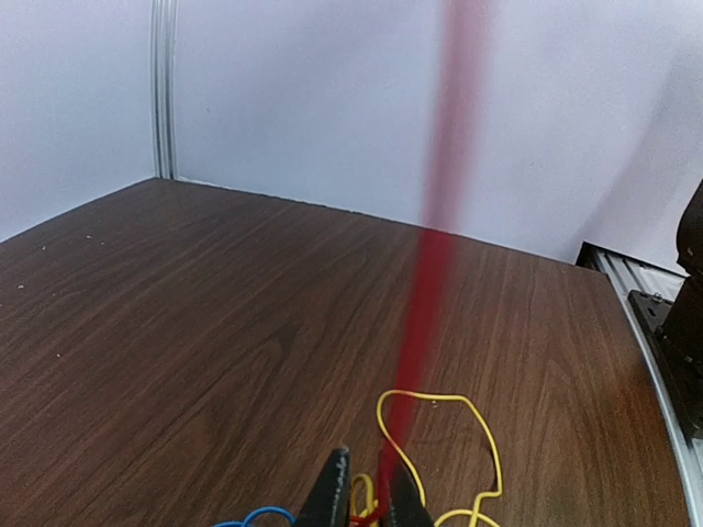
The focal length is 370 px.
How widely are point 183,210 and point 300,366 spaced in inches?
12.39

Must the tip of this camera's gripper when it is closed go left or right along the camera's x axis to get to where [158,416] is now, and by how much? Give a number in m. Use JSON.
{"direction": "left", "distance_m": 0.111}

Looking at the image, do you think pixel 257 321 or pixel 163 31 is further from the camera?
pixel 163 31

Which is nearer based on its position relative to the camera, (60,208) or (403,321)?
(403,321)

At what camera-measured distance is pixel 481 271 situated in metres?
0.35

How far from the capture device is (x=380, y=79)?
434mm

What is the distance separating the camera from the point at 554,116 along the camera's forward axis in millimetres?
380

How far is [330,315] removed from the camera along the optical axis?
268 millimetres

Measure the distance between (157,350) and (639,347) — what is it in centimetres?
37.8

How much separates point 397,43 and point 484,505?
1.569 feet

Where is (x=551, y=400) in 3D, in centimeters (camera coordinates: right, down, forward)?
(12.1, 8.0, 20.5)

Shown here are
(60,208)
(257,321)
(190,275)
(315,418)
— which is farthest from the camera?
(60,208)

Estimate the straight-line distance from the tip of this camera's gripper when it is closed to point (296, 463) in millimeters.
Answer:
83

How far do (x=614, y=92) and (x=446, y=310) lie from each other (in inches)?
13.63

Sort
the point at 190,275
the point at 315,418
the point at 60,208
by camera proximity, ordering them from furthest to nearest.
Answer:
the point at 60,208 → the point at 190,275 → the point at 315,418

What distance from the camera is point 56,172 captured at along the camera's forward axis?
402 millimetres

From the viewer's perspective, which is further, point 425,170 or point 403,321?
point 425,170

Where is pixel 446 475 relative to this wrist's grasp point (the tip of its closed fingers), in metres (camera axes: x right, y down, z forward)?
(0.041, 0.045, 0.066)

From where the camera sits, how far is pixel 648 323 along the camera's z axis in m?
0.27

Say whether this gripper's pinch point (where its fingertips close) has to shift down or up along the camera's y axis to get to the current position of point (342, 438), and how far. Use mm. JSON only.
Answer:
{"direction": "down", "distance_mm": 31}

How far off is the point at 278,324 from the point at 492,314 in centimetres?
16.8

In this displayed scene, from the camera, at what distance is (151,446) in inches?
6.03

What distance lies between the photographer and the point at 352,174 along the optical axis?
0.51 meters

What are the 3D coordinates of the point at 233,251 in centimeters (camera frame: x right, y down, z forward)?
(-12.4, -2.2, 34.4)

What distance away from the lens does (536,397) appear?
20.6 centimetres

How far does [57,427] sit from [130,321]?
0.338 feet

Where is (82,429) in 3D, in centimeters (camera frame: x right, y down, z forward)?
(-15.1, 8.4, 15.0)
